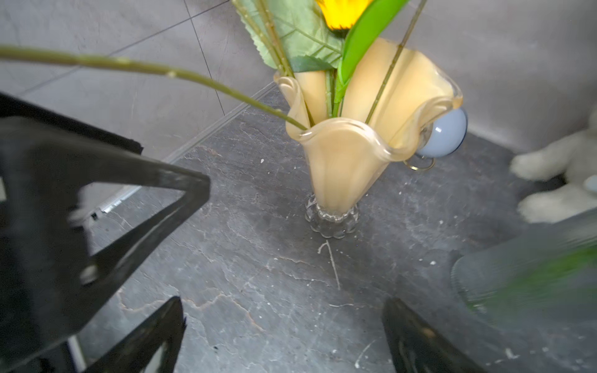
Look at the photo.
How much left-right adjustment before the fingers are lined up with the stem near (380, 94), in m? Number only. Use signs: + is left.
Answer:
-0.095
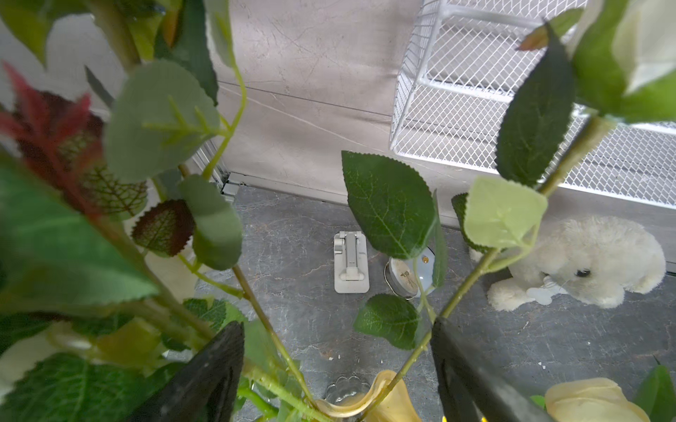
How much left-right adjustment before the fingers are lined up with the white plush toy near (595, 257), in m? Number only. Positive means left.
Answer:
-0.322
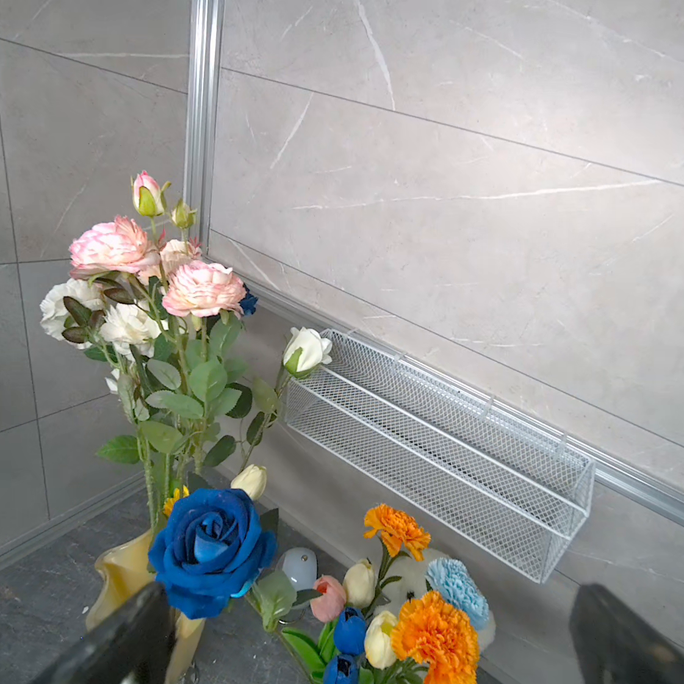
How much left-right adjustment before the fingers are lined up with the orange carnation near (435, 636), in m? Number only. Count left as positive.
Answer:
-0.044
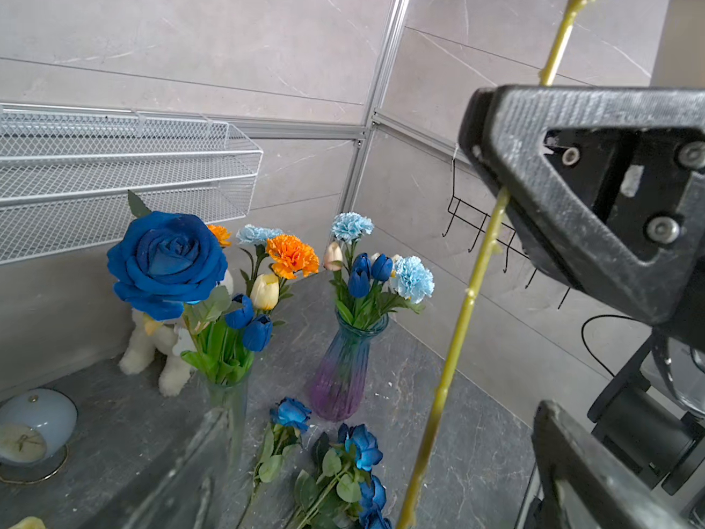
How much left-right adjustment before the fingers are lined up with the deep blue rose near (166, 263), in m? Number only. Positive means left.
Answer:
+0.142
